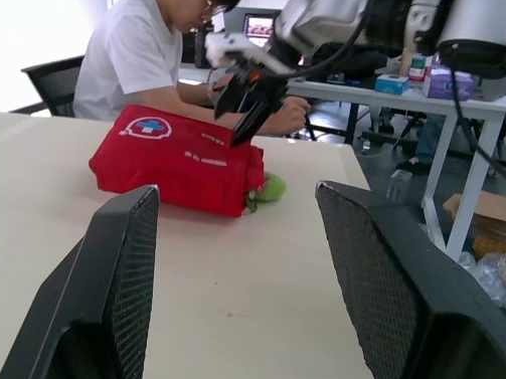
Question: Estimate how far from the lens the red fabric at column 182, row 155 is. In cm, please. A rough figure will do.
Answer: 44 cm

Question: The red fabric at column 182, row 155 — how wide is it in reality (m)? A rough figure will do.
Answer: 0.10 m

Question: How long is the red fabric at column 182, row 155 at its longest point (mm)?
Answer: 188 mm

